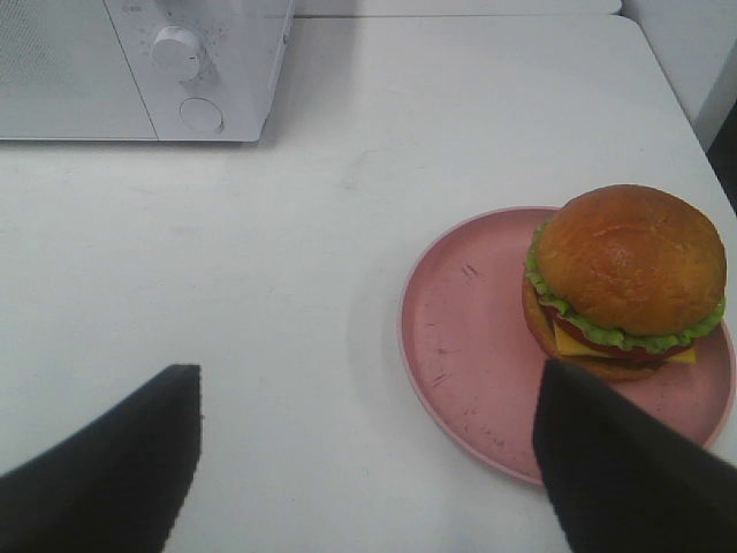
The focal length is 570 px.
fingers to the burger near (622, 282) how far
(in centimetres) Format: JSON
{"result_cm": 23.9}
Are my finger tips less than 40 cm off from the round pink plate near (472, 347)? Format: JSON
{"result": true}
